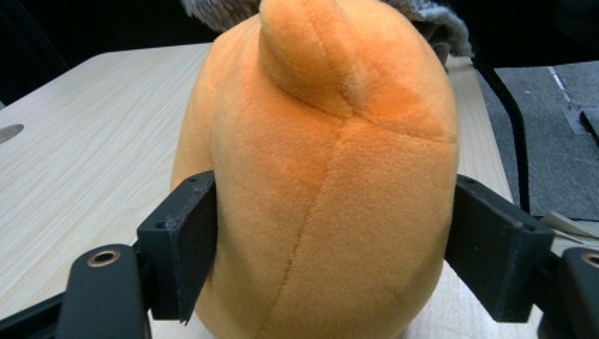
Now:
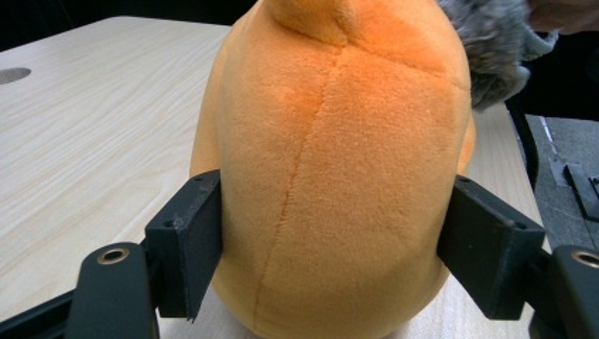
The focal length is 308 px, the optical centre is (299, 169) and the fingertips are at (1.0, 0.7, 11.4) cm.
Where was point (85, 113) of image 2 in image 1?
[74, 159]
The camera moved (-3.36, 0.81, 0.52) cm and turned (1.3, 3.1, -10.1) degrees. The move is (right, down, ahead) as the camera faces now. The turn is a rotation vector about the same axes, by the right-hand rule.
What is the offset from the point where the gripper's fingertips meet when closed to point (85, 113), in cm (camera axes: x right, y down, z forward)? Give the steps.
Match in image 1: (74, 159)
Lens distortion: small
With the camera's turn undone = (74, 159) rotated by (-1.3, -3.1, 10.1) degrees = (53, 123)
Disparity in x = 53 − 85 = -32 px
Pixels from centre = 53 − 299 = -246 px
Depth = (focal length × move right − pixels from centre × move ahead) / disparity = (308 × (-3.36) − (-246) × 0.52) / (-32) = (-1034.88 − (-127.92)) / (-32) = -906.96 / (-32) = 28.3 cm
Right of the camera ≈ -19.9 cm
Down from the camera ≈ -5.2 cm
From the fingertips = (right, down, depth) − fingertips = (-19.9, -5.2, 28.3) − (1.0, 0.7, 11.4) = (-20.9, -5.9, 16.9) cm
Between the fingers? no
